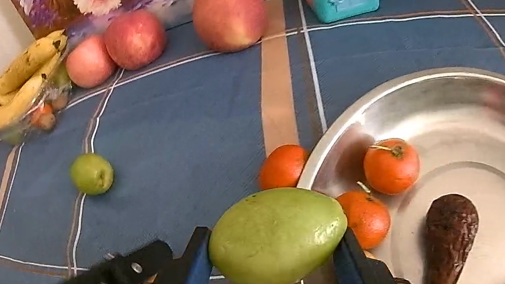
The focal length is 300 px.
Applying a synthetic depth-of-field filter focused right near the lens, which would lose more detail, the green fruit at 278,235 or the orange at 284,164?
the orange
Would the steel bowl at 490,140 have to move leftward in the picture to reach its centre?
yes
